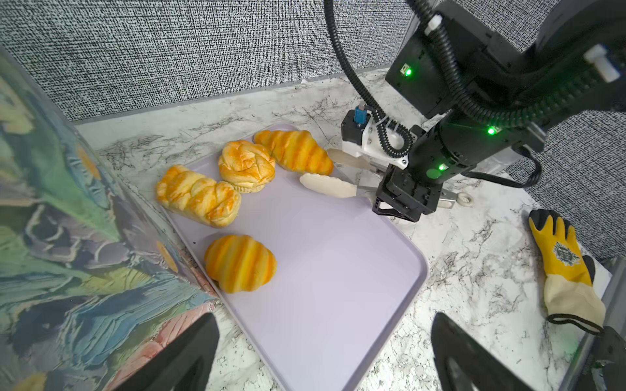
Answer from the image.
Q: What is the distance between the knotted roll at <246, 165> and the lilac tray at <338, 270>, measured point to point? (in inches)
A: Somewhere around 8.1 inches.
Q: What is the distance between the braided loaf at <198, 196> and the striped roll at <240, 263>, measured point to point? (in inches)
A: Somewhere around 4.2 inches.
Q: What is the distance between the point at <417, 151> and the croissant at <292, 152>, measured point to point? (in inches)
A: Somewhere around 7.9 inches.
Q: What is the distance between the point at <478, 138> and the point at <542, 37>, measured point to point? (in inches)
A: Somewhere around 2.7 inches.
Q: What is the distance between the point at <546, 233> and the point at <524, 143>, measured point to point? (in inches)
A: Somewhere around 15.5 inches.
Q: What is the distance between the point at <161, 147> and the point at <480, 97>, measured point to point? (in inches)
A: Somewhere around 17.6 inches.
